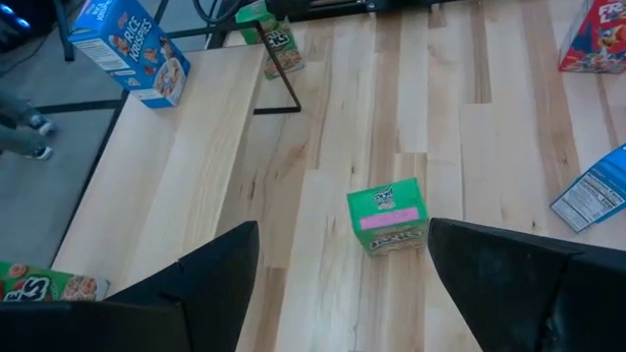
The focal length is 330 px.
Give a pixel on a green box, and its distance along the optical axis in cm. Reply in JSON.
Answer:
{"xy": [388, 218], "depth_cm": 31.3}

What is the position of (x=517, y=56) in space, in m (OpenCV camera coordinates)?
(0.307, -0.180, 0.492)

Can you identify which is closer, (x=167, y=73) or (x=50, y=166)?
(x=167, y=73)

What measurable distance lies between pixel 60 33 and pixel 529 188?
3.290 m

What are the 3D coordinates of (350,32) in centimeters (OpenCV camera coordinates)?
(6.9, -26.5, 60.7)

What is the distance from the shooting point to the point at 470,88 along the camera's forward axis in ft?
1.609

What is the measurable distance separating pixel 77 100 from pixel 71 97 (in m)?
0.079

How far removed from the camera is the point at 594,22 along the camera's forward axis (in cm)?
39.0

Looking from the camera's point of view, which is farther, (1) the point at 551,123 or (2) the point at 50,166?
(2) the point at 50,166

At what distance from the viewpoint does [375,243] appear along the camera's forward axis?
1.182 feet

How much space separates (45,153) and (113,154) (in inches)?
83.16

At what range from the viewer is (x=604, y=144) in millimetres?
406

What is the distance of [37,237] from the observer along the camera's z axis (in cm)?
169.6

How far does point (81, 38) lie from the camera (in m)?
0.324

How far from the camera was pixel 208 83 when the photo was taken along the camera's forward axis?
42.4 cm

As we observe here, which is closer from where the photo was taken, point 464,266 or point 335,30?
point 464,266

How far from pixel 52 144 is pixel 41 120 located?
0.264m

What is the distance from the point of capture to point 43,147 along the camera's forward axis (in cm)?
204.6
